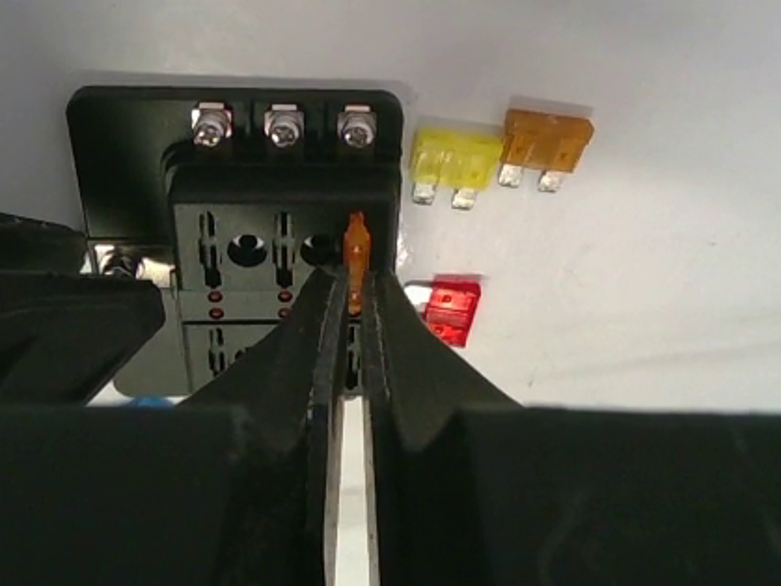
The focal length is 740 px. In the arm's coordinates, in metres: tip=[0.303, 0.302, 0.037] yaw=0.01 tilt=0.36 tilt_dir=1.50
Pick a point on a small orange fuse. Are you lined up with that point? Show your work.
Small orange fuse: at (355, 236)
Spot straight below the gripper: (339, 252)
Error right in the image ≈ 0.003 m
Error up in the image ≈ 0.006 m
Image right, in the arm's axes = (cos(yaw), sin(yaw)) = (cos(0.01), sin(0.01)) = (1.000, 0.010)
Image up, in the arm's axes = (-sin(yaw), cos(yaw)) = (-0.010, 1.000)
Move = error right × image right + error up × image up = 0.003 × (1.000, 0.010) + 0.006 × (-0.010, 1.000) = (0.003, 0.006) m
Goal = tip + move = (0.303, 0.302) + (0.003, 0.006) = (0.306, 0.308) m
Distance to move = √(0.003² + 0.006²) = 0.007 m
Lined up (within 0.02 m)? 0.007 < 0.02, so yes
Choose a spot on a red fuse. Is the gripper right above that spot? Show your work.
Red fuse: at (455, 297)
Spot straight below the gripper: (339, 252)
Error right in the image ≈ 0.029 m
Error up in the image ≈ -0.025 m
Image right, in the arm's axes = (cos(yaw), sin(yaw)) = (cos(0.01), sin(0.01)) = (1.000, 0.010)
Image up, in the arm's axes = (-sin(yaw), cos(yaw)) = (-0.010, 1.000)
Move = error right × image right + error up × image up = 0.029 × (1.000, 0.010) + (-0.025) × (-0.010, 1.000) = (0.029, -0.025) m
Goal = tip + move = (0.303, 0.302) + (0.029, -0.025) = (0.332, 0.277) m
Distance to move = √(0.029² + (-0.025)²) = 0.038 m
Lined up (within 0.02 m)? 0.038 ≥ 0.02, so no
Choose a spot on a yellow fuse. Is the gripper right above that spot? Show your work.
Yellow fuse: at (450, 157)
Spot straight below the gripper: (339, 252)
Error right in the image ≈ 0.025 m
Error up in the image ≈ 0.016 m
Image right, in the arm's axes = (cos(yaw), sin(yaw)) = (cos(0.01), sin(0.01)) = (1.000, 0.010)
Image up, in the arm's axes = (-sin(yaw), cos(yaw)) = (-0.010, 1.000)
Move = error right × image right + error up × image up = 0.025 × (1.000, 0.010) + 0.016 × (-0.010, 1.000) = (0.025, 0.016) m
Goal = tip + move = (0.303, 0.302) + (0.025, 0.016) = (0.328, 0.318) m
Distance to move = √(0.025² + 0.016²) = 0.030 m
Lined up (within 0.02 m)? 0.030 ≥ 0.02, so no
